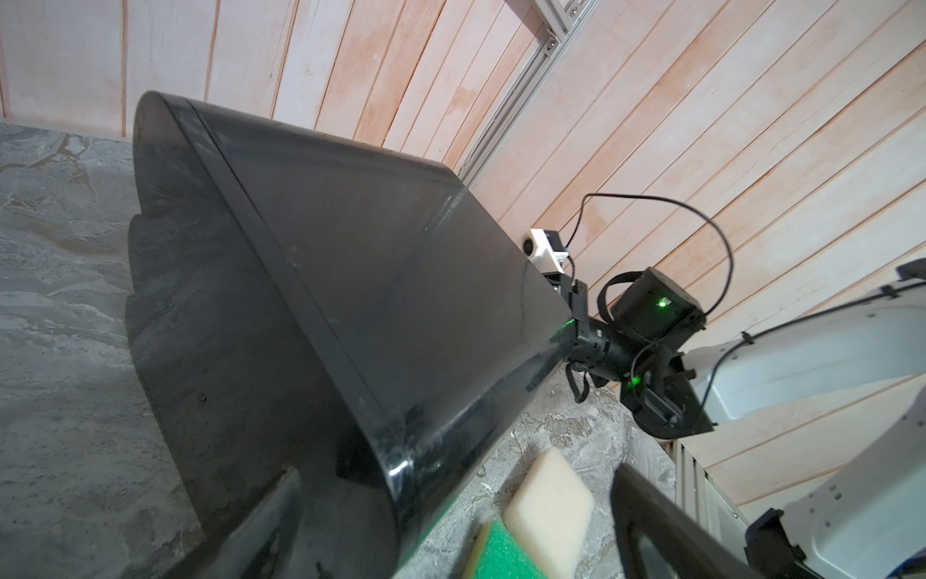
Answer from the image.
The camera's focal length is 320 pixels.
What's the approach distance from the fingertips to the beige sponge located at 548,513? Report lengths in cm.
13.0 centimetres

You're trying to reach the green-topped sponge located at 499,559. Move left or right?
right

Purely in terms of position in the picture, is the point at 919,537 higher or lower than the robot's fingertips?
lower

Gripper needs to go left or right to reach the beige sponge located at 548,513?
right

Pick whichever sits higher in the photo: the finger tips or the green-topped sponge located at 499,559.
the finger tips

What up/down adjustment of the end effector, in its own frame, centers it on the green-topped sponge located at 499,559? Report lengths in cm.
21.1 centimetres down

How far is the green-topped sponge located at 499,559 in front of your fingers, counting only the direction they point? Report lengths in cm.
8.3 centimetres

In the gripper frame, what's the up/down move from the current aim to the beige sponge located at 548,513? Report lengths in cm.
23.1 centimetres down

